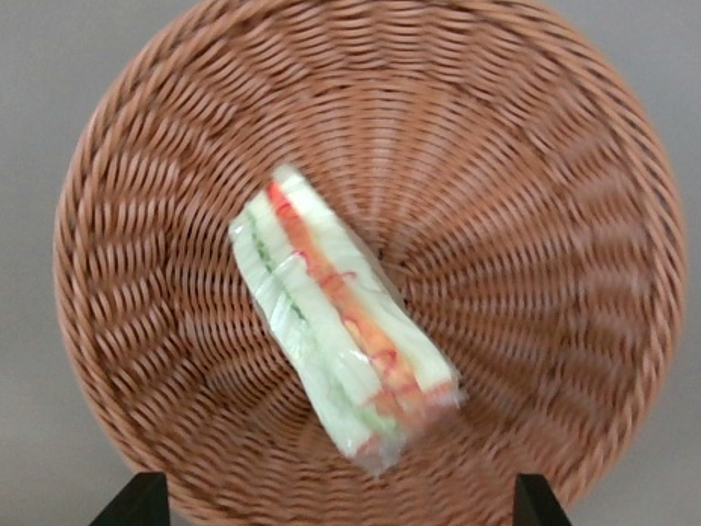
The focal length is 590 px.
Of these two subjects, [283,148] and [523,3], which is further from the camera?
[283,148]

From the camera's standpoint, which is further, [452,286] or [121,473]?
[121,473]

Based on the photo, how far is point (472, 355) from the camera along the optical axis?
1.022ft

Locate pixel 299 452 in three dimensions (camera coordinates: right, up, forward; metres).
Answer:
(-0.028, -0.108, 0.330)

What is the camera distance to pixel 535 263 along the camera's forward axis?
301 millimetres

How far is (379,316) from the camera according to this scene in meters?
0.217

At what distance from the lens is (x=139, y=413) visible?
0.298m

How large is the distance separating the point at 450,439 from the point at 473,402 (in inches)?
0.97

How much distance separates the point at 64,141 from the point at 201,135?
0.273 feet

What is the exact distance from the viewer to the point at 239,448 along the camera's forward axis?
0.324m

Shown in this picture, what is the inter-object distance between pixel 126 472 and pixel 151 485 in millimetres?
249

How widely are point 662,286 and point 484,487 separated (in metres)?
0.138

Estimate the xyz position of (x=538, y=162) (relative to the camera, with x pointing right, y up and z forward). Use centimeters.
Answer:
(9.5, 5.1, 29.3)

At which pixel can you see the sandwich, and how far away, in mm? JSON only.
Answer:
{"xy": [340, 325], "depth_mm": 219}

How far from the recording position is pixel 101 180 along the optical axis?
27.7 centimetres

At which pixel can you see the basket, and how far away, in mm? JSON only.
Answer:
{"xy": [567, 153], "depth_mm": 279}

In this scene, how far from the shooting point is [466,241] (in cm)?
30.3

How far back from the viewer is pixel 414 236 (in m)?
0.305

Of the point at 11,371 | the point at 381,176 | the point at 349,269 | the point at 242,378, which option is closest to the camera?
the point at 349,269
